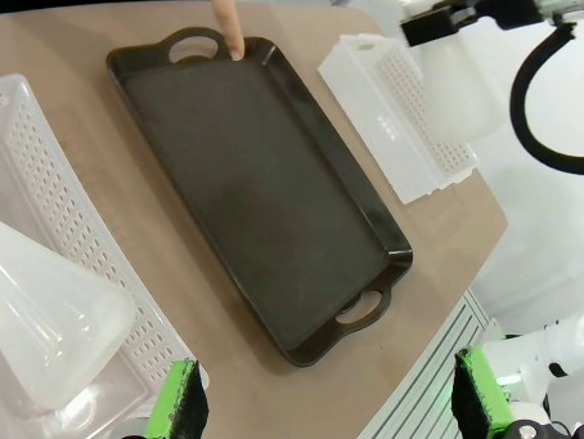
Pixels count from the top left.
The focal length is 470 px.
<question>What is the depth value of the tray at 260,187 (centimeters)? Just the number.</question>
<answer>53.9</answer>
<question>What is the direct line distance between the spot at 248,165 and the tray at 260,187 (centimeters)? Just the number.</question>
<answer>3.0</answer>
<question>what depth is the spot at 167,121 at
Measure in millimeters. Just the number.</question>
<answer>497</answer>
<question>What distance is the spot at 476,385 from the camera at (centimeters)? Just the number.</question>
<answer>10.9</answer>
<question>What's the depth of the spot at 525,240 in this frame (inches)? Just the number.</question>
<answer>60.7</answer>
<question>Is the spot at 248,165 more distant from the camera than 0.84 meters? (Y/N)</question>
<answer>N</answer>
